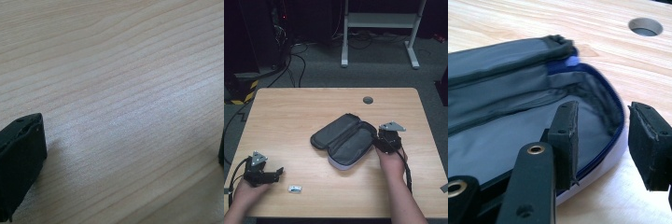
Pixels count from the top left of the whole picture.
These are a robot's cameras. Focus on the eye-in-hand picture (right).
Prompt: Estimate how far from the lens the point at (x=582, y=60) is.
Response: 24.5 cm

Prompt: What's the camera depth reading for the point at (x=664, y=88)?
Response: 20.8 cm

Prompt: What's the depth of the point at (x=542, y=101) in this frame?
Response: 20.7 cm

